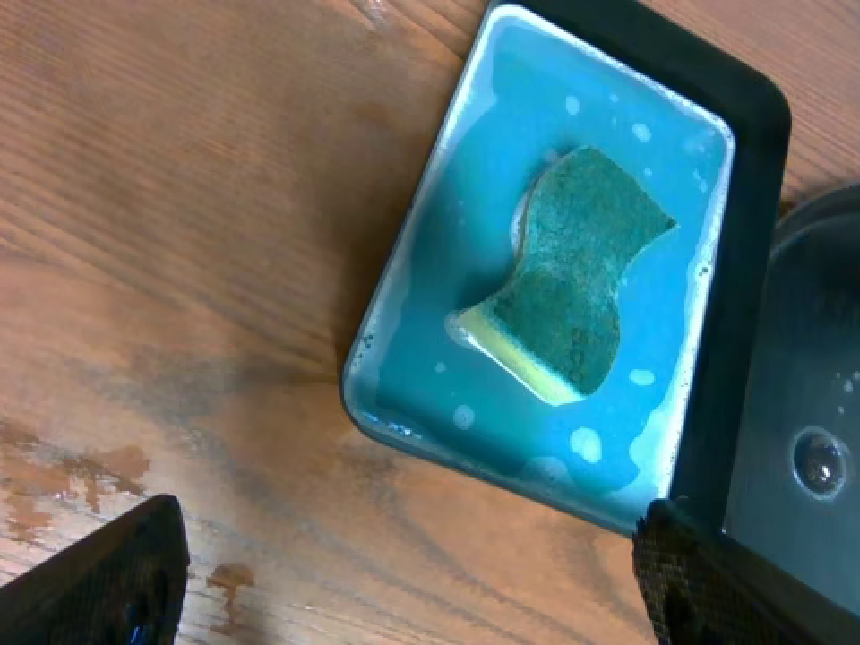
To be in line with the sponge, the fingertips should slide 7.9 cm right.
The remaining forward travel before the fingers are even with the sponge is 18.7 cm.
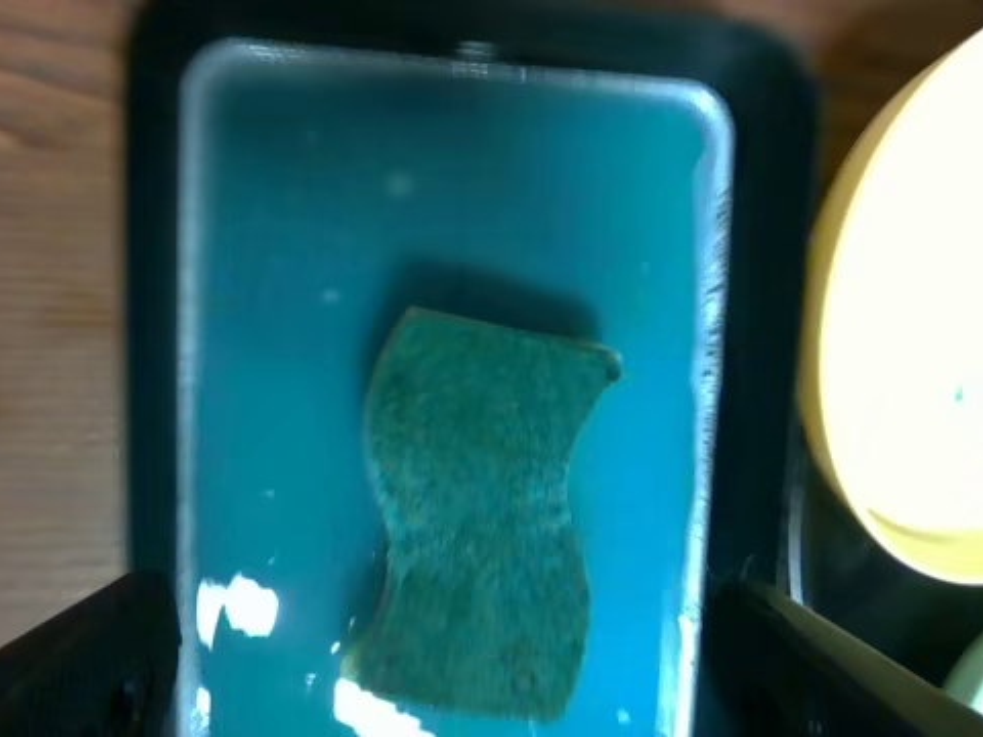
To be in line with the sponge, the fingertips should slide 1.4 cm right.
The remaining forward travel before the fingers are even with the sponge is 8.7 cm.
